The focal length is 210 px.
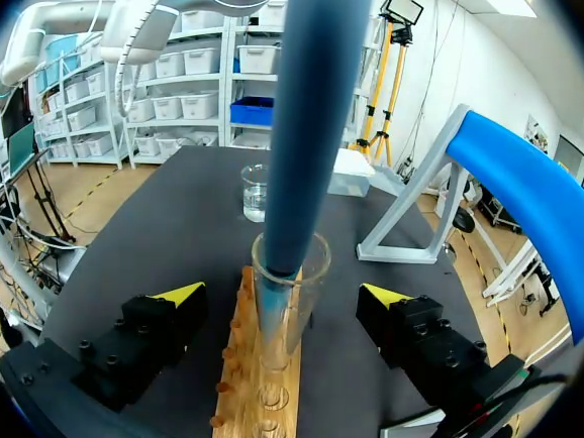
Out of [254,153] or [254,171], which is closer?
[254,171]

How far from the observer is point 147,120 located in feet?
5.182

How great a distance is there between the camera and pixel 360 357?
0.673ft

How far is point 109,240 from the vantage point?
0.276 m

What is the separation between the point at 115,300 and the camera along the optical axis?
0.203 metres

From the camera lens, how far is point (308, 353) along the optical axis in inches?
8.15

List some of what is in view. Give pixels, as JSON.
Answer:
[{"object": "clear glass test tube", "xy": [285, 314]}]

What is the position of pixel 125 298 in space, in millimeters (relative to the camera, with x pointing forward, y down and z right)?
(212, 112, -226)

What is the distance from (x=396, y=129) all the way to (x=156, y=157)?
8.714ft

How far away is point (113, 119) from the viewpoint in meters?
1.659

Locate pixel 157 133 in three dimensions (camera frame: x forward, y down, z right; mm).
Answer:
(1796, -895, -1423)

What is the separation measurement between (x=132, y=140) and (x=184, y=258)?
2455mm

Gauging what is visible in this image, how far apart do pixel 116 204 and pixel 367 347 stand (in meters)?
2.048

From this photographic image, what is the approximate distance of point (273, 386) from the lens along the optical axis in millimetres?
159

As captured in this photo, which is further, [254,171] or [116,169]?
[116,169]

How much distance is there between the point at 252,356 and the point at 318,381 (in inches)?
3.09

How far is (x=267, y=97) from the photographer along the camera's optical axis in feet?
6.232

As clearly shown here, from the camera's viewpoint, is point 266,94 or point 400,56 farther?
point 266,94
